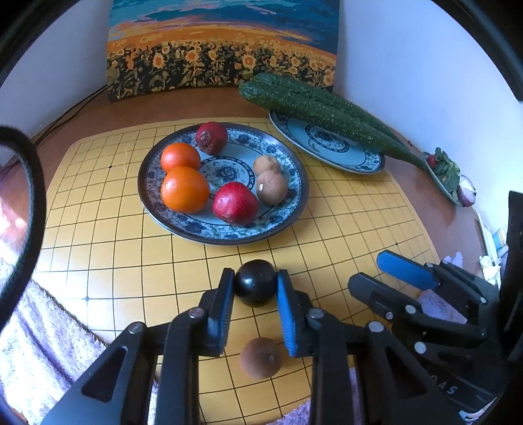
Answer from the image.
How broad is the dark plum? approximately 0.9 inches
How far back from the lens is the yellow grid mat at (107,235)? approximately 5.0 inches
Can you tell me which is farther away, the dark plum or the fruit plate? the fruit plate
For the dark red fruit at (212,137) and the brown round fruit at (260,357), whose distance to the camera is larger? the dark red fruit
